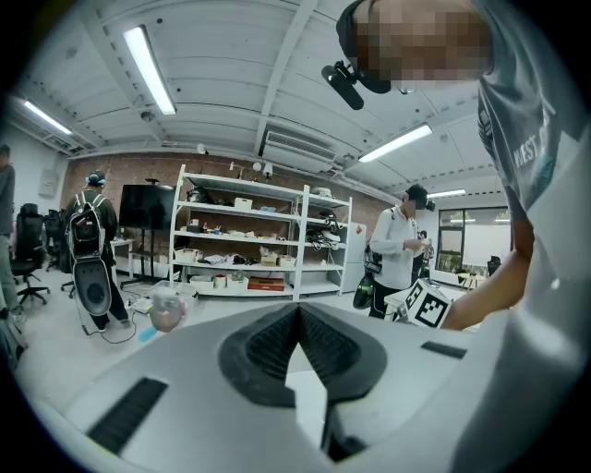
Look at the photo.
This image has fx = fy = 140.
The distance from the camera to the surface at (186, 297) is 55.3 inches.
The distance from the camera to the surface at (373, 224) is 147.8 inches.
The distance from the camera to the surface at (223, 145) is 97.5 inches.
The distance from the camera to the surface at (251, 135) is 86.0 inches.
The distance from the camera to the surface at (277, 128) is 76.3 inches.
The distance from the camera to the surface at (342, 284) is 100.7 inches.
